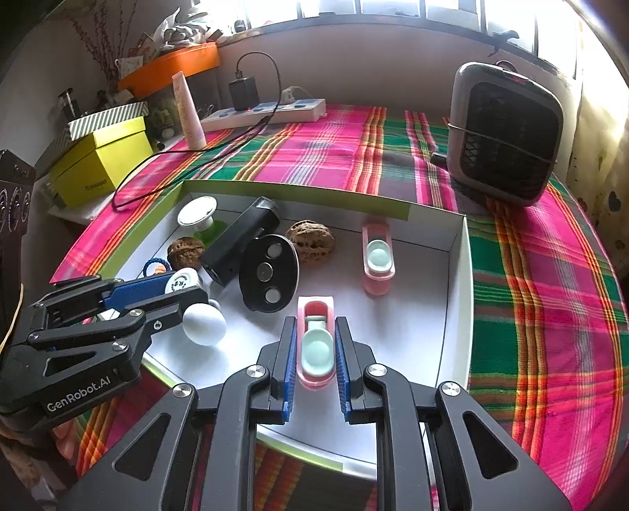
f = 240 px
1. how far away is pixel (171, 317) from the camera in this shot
10.7 centimetres.
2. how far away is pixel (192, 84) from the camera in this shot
41.8 centimetres.
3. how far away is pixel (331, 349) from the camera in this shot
10.0 centimetres.
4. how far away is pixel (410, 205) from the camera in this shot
14.0 centimetres.
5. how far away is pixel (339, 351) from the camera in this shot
9.2 centimetres.
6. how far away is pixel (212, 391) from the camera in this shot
7.1 centimetres.
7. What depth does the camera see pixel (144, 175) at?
32.7 centimetres.
